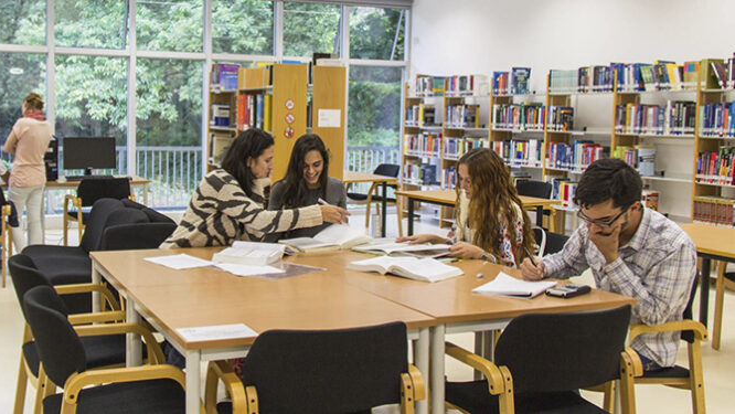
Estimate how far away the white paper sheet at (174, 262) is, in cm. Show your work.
Edges: (147, 261), (211, 261)
Actual size ≈ 26.9 cm
Size in the image = 211 - 147 = 64 px
Focal length ≈ 820 px
Distance from the camera = focal length · actual size / size in the image = 820 · 26.9 / 64 = 344.7 cm
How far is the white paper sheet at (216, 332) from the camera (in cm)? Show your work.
Edges: (179, 336), (253, 330)
Actual size ≈ 20.5 cm
Size in the image = √((253 - 179)² + (336 - 330)²) = 74 px
Distance from the camera = focal length · actual size / size in the image = 820 · 20.5 / 74 = 227.2 cm
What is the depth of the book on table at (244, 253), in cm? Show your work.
Edges: (214, 253), (282, 257)
Actual size ≈ 28.6 cm
Size in the image = √((282 - 214)² + (257 - 253)²) = 68 px
Distance from the camera = focal length · actual size / size in the image = 820 · 28.6 / 68 = 344.9 cm
